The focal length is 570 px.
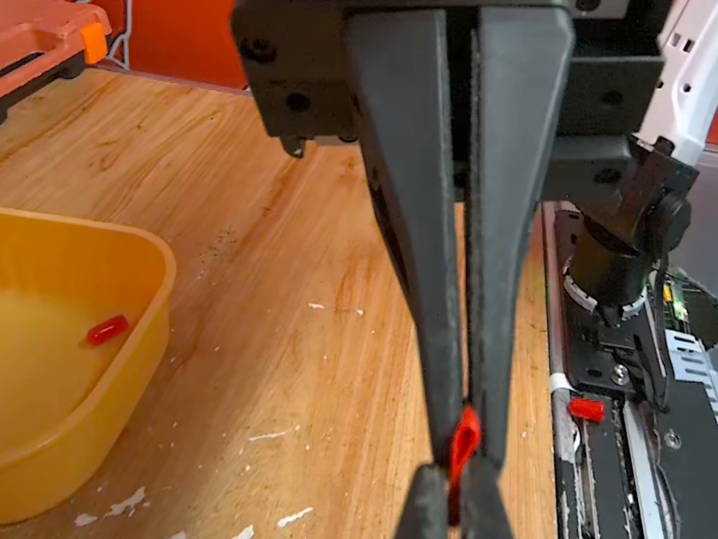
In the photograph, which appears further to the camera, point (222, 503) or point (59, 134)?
point (59, 134)

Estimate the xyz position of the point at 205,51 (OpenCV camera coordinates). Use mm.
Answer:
(-200, -278, 777)

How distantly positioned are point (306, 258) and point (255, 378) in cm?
11.8

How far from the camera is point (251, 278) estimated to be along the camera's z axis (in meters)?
0.482

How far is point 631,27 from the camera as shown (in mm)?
123

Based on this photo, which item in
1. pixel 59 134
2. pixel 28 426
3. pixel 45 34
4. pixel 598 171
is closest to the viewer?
pixel 598 171

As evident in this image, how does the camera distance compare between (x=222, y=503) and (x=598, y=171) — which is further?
(x=222, y=503)

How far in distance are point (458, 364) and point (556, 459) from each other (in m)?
0.314

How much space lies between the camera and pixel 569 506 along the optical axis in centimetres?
35.5

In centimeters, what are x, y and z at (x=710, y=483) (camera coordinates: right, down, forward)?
(22.7, 12.7, 36.2)

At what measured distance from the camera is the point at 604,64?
122 millimetres

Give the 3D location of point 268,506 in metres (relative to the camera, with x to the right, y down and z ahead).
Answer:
(-0.045, 0.118, 0.356)

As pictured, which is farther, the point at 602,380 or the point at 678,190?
the point at 602,380

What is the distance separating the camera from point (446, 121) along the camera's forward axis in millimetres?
111

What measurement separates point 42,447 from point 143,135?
38.6 centimetres

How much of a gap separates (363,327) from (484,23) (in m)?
0.346

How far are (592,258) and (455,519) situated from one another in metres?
0.389

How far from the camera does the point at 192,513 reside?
0.354 m

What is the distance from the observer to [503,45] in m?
0.112

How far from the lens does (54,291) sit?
0.449 m

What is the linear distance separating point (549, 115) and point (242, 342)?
354 mm

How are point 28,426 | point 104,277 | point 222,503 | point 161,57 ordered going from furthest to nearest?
point 161,57 → point 104,277 → point 28,426 → point 222,503

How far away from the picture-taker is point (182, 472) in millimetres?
369
